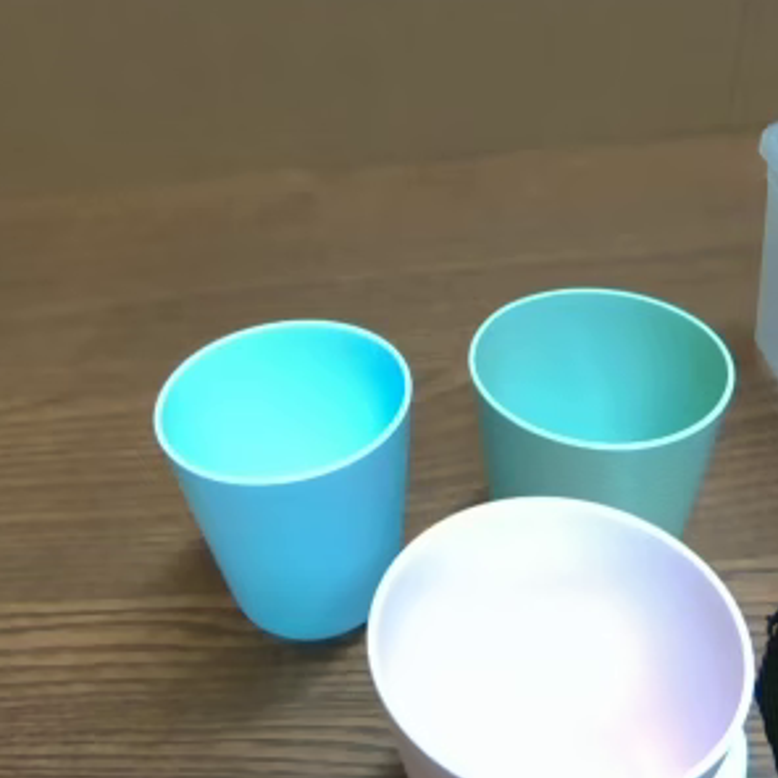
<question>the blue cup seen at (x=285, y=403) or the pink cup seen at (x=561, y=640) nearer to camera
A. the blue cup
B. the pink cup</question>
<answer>B</answer>
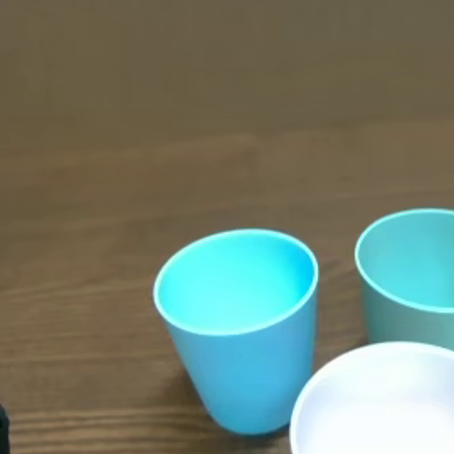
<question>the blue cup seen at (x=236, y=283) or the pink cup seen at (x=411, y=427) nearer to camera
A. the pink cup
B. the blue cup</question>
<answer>A</answer>
